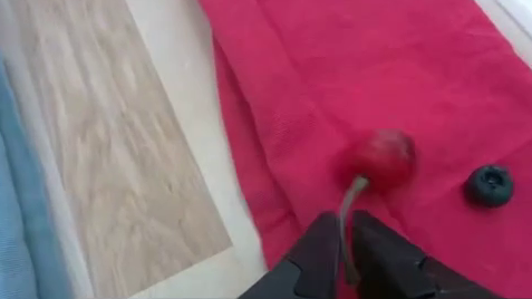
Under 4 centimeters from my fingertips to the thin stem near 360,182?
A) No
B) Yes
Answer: B
